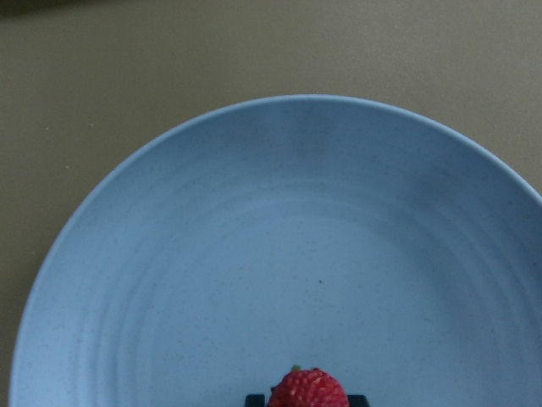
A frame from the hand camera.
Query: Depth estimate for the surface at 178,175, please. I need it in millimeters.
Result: 167
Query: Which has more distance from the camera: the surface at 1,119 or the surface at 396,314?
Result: surface at 1,119
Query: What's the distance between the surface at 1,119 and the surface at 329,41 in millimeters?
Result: 171
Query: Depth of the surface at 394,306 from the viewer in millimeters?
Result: 169
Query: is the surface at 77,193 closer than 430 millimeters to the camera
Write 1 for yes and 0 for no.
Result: 1
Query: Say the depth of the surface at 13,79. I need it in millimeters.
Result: 204
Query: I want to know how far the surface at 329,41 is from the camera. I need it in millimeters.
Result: 193
